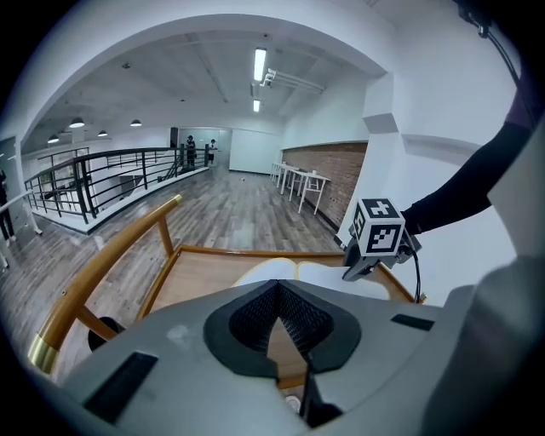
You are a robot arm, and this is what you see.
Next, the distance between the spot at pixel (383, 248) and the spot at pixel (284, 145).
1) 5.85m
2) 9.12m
1

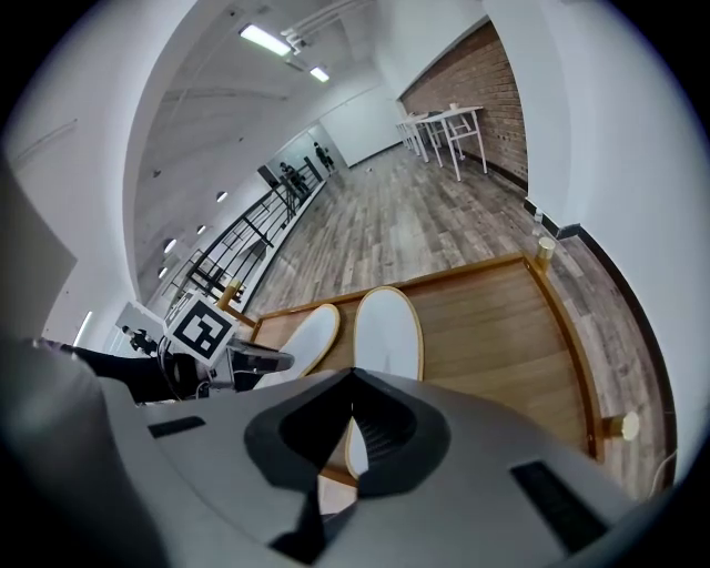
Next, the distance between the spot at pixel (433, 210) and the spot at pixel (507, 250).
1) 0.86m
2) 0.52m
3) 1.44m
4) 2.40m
1

